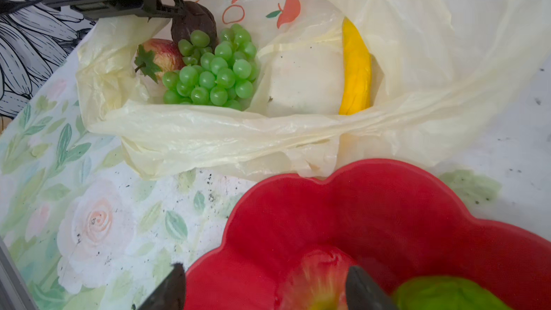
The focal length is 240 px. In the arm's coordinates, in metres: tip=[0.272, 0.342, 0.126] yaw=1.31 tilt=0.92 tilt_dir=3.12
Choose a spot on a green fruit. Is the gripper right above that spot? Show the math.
Green fruit: at (457, 309)
Where the gripper would land: (288, 273)
Error right in the picture: about 0.083 m
Error up in the picture: about -0.014 m
Picture right, in the arm's axes = (cos(yaw), sin(yaw)) = (cos(1.31), sin(1.31)) = (0.258, 0.966)
Picture up, in the arm's axes = (-sin(yaw), cos(yaw)) = (-0.966, 0.258)
Move = error right * picture right + error up * picture up = 0.083 * (0.258, 0.966) + (-0.014) * (-0.966, 0.258) = (0.035, 0.077) m
Goal = tip + move = (0.272, 0.342) + (0.035, 0.077) = (0.307, 0.419) m
Distance to move = sqrt(0.035^2 + 0.077^2) = 0.085 m
Lined up (within 0.02 m)? 0.085 >= 0.02, so no
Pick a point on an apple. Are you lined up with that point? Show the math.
Apple: at (315, 295)
Where the gripper would land: (288, 273)
Error right in the picture: about 0.015 m
Error up in the picture: about -0.009 m
Picture right, in the arm's axes = (cos(yaw), sin(yaw)) = (cos(1.31), sin(1.31)) = (0.258, 0.966)
Picture up, in the arm's axes = (-sin(yaw), cos(yaw)) = (-0.966, 0.258)
Move = error right * picture right + error up * picture up = 0.015 * (0.258, 0.966) + (-0.009) * (-0.966, 0.258) = (0.013, 0.012) m
Goal = tip + move = (0.272, 0.342) + (0.013, 0.012) = (0.285, 0.354) m
Distance to move = sqrt(0.013^2 + 0.012^2) = 0.018 m
Lined up (within 0.02 m)? 0.018 < 0.02, so yes
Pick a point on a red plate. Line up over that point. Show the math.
Red plate: at (391, 207)
Where the gripper would land: (288, 273)
Error right in the picture: about 0.069 m
Error up in the picture: about 0.039 m
Picture right, in the arm's axes = (cos(yaw), sin(yaw)) = (cos(1.31), sin(1.31)) = (0.258, 0.966)
Picture up, in the arm's axes = (-sin(yaw), cos(yaw)) = (-0.966, 0.258)
Move = error right * picture right + error up * picture up = 0.069 * (0.258, 0.966) + 0.039 * (-0.966, 0.258) = (-0.020, 0.077) m
Goal = tip + move = (0.272, 0.342) + (-0.020, 0.077) = (0.252, 0.419) m
Distance to move = sqrt((-0.020)^2 + 0.077^2) = 0.080 m
Lined up before the move (within 0.02 m)? 0.080 >= 0.02, so no
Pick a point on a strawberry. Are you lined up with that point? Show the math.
Strawberry: at (158, 60)
Where the gripper would land: (288, 273)
Error right in the picture: about -0.153 m
Error up in the picture: about 0.212 m
Picture right, in the arm's axes = (cos(yaw), sin(yaw)) = (cos(1.31), sin(1.31)) = (0.258, 0.966)
Picture up, in the arm's axes = (-sin(yaw), cos(yaw)) = (-0.966, 0.258)
Move = error right * picture right + error up * picture up = -0.153 * (0.258, 0.966) + 0.212 * (-0.966, 0.258) = (-0.244, -0.093) m
Goal = tip + move = (0.272, 0.342) + (-0.244, -0.093) = (0.028, 0.249) m
Distance to move = sqrt((-0.244)^2 + (-0.093)^2) = 0.261 m
Lined up (within 0.02 m)? 0.261 >= 0.02, so no
